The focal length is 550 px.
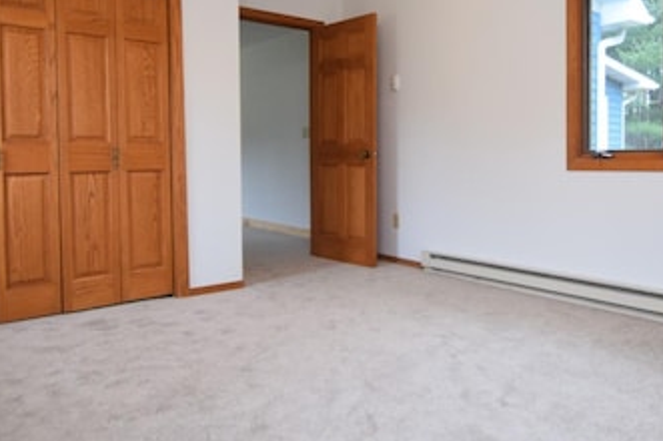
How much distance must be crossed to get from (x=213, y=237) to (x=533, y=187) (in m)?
2.26

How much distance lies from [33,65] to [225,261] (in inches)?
65.3

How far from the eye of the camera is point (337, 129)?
16.3 feet

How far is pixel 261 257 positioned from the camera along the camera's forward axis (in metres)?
5.47

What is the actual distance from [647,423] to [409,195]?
3.10 m

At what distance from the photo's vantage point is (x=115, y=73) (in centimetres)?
369

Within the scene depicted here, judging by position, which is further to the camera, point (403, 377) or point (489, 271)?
point (489, 271)

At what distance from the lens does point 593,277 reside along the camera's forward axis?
3.20 m

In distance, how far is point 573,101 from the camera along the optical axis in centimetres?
328

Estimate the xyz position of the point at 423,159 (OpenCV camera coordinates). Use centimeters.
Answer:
(80, -52, 453)

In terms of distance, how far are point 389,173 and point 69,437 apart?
339cm

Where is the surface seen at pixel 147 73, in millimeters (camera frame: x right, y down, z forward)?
(-1156, -972, 3779)

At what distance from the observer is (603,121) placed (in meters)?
3.24

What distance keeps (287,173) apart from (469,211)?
3.50 meters

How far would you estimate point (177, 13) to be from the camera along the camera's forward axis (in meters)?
3.77

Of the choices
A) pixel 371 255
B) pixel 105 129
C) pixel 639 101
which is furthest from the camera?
pixel 371 255

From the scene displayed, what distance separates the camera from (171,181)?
3.91 m

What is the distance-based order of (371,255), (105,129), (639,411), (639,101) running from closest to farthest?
1. (639,411)
2. (639,101)
3. (105,129)
4. (371,255)

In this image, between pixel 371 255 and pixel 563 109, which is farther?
pixel 371 255

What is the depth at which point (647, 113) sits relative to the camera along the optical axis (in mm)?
2966

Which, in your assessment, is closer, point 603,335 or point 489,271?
point 603,335

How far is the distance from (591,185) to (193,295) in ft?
8.95

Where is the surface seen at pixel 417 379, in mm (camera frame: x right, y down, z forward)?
(372, 652, 2295)
